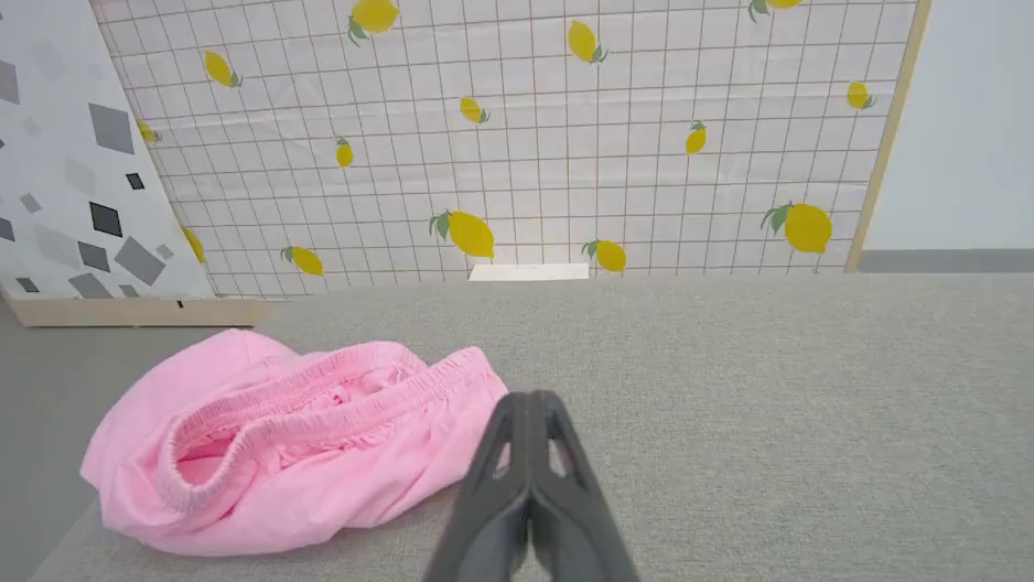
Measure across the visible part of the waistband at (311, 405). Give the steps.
Physical size: about 14.6 cm
Edge pixels: (154, 476), (418, 358)
Size in the image = sqrt((418 - 154)^2 + (476 - 358)^2) = 289 px
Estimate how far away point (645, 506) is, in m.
0.279
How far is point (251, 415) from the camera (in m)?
0.297
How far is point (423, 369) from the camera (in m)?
0.330
